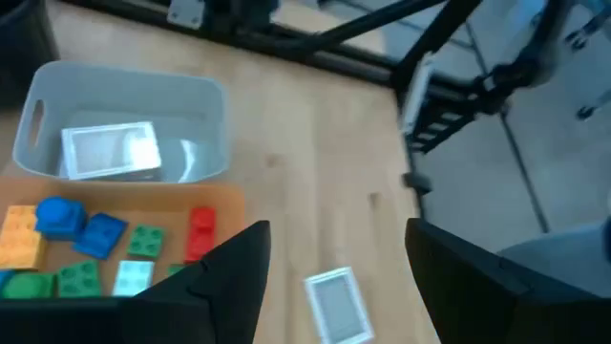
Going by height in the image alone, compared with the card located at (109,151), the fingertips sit lower.
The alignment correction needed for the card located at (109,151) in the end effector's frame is 23.7cm to the left and 3.8cm down.
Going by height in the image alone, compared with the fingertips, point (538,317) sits lower.
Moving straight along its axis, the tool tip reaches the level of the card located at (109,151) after 24.0cm.
